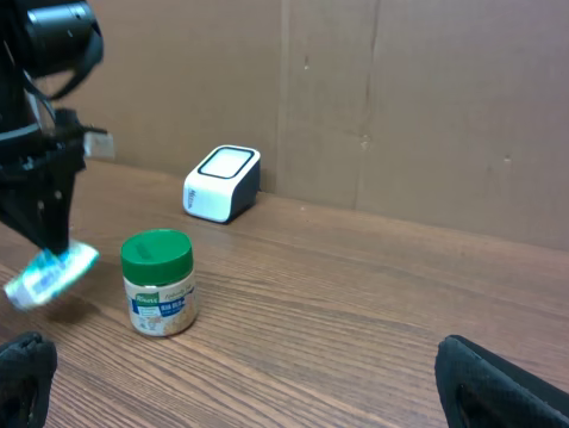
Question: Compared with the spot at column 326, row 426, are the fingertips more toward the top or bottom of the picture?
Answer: The fingertips are closer to the top edge than the spot at column 326, row 426.

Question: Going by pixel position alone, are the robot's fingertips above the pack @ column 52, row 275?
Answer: No.

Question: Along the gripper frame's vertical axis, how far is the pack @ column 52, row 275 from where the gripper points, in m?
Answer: Move 0.130 metres down.

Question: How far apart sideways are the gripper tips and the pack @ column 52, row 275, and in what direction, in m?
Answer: That's 0.186 metres to the left.

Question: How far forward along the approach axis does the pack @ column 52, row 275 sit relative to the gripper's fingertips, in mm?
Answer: The pack @ column 52, row 275: 225 millimetres.

